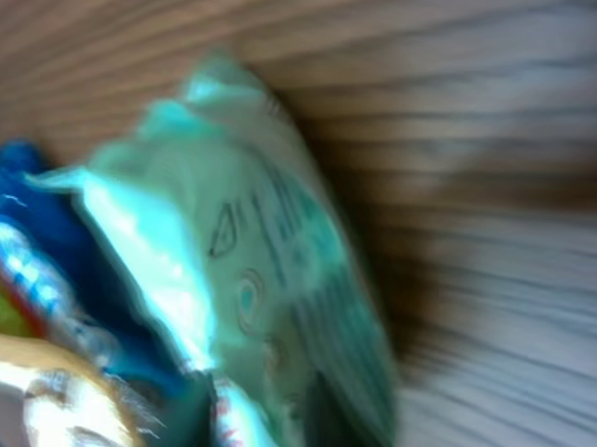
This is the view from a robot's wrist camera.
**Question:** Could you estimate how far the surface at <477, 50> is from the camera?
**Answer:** 9.8 cm

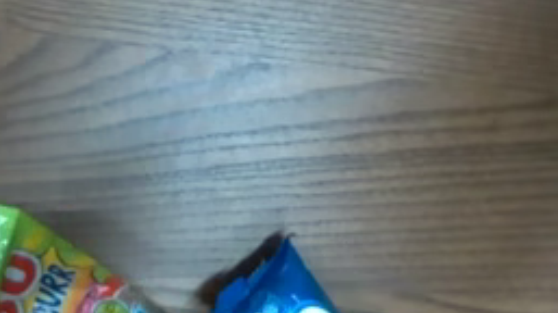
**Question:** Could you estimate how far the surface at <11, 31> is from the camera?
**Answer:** 34.5 cm

